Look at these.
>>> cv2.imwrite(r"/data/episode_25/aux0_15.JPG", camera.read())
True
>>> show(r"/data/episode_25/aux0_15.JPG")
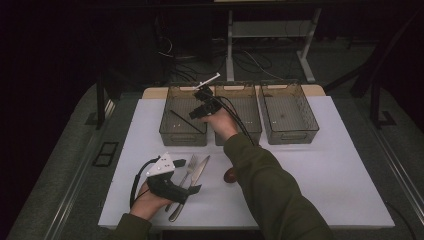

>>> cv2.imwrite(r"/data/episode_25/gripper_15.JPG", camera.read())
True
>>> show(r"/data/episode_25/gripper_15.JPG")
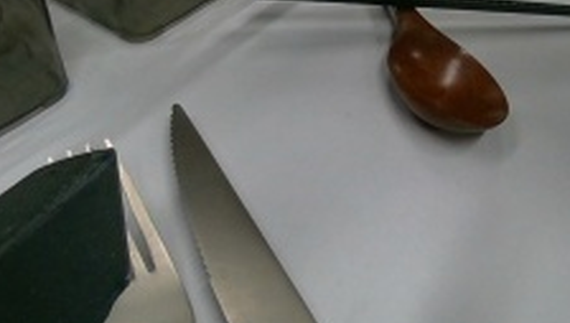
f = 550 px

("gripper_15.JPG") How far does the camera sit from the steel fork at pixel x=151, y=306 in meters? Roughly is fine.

Estimated at 0.16 m.

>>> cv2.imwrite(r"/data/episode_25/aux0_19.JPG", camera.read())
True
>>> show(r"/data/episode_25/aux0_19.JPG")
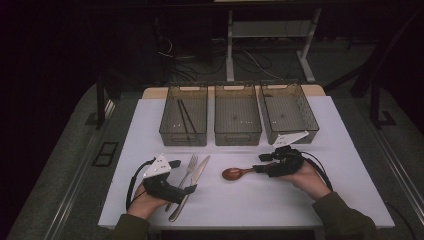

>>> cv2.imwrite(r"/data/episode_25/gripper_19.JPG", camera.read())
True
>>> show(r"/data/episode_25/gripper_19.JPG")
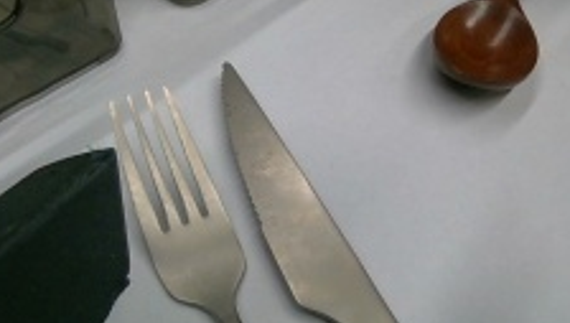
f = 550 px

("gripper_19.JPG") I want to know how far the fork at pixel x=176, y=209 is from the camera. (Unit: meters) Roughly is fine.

Roughly 0.17 m from the viewpoint.

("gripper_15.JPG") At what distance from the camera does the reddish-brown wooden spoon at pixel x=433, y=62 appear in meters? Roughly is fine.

Estimated at 0.21 m.

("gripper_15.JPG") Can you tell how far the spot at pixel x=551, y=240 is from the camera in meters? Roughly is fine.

It's 0.18 m away.

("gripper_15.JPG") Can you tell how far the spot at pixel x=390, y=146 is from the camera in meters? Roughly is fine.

Depth: 0.20 m.

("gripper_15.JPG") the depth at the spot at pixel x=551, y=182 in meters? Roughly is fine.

0.19 m or so.

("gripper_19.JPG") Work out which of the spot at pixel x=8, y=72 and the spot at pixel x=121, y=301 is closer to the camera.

That would be the spot at pixel x=121, y=301.

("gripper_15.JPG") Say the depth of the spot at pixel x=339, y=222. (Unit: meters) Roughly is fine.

0.18 m, roughly.

